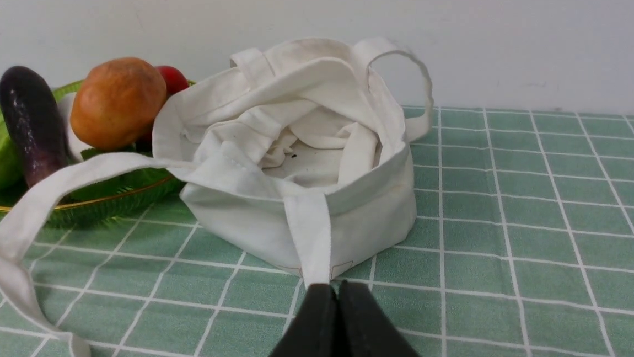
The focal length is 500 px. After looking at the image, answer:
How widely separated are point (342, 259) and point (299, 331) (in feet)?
0.806

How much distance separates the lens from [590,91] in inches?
20.86

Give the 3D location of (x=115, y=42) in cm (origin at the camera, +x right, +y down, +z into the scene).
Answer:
(-23.8, -16.1, 59.9)

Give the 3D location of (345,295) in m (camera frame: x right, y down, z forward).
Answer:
(0.006, 0.025, 0.106)

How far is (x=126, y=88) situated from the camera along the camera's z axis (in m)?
0.379

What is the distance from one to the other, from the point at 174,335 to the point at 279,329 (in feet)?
0.215

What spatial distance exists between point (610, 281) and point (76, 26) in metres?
0.598

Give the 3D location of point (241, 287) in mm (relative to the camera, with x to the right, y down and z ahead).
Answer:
(-52, 75, 342)

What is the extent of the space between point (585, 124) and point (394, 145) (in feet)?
0.926

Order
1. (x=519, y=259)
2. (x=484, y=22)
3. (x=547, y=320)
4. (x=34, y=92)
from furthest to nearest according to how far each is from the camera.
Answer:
(x=484, y=22)
(x=34, y=92)
(x=519, y=259)
(x=547, y=320)

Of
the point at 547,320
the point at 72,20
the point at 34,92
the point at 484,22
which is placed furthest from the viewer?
the point at 72,20

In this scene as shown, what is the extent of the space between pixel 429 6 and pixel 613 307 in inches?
12.99

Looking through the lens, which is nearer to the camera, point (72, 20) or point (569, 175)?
point (569, 175)

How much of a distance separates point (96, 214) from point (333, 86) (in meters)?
0.228

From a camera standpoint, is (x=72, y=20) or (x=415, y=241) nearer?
(x=415, y=241)

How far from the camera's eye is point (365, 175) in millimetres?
307

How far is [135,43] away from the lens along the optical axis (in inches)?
23.43

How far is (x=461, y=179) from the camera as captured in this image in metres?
0.442

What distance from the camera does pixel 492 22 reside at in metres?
0.507

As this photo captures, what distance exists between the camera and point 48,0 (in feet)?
1.913

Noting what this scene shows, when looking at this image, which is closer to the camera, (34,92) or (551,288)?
(551,288)

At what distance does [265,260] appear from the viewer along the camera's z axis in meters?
0.352

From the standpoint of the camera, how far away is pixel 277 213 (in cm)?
30.5
